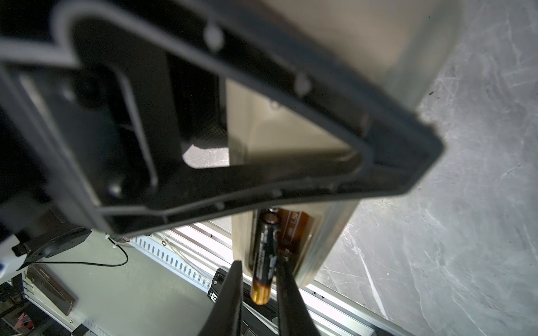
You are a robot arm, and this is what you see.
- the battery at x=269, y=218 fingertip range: 3.3 cm
